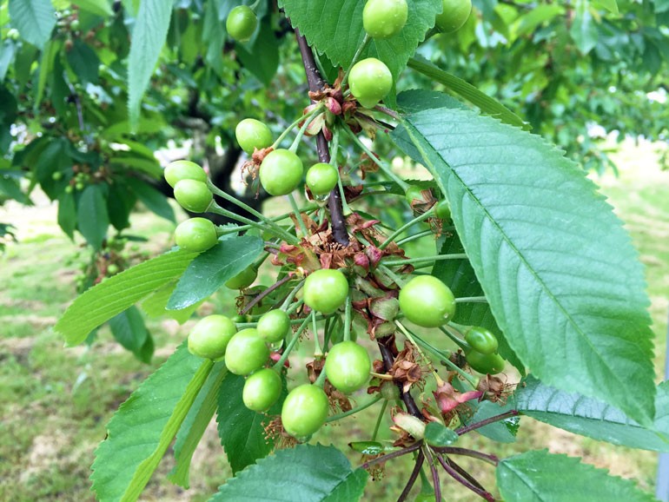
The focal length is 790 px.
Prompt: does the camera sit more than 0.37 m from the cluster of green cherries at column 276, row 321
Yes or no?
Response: No.

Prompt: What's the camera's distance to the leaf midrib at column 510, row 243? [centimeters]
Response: 18.7 cm.

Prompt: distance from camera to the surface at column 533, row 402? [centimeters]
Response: 21.1 cm.

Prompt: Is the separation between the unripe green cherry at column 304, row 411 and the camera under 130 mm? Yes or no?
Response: No.

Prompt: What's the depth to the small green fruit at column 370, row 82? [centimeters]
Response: 21.0 cm.

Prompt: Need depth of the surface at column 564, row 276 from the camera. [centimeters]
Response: 18.1 cm.

